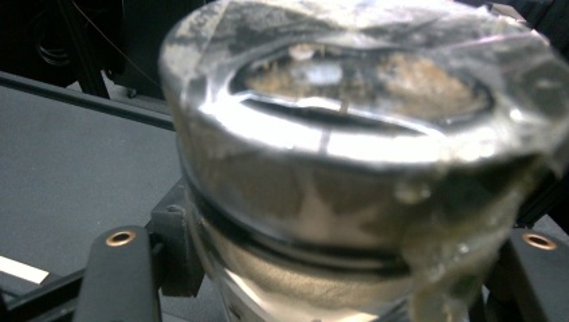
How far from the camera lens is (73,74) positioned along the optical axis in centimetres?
146.2

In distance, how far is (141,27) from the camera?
148.8 cm

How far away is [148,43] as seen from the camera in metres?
1.543

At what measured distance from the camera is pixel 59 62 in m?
1.364

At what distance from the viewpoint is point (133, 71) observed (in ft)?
5.678

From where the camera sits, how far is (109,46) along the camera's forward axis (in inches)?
63.42

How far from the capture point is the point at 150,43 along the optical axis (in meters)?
1.538

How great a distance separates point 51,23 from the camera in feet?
4.173
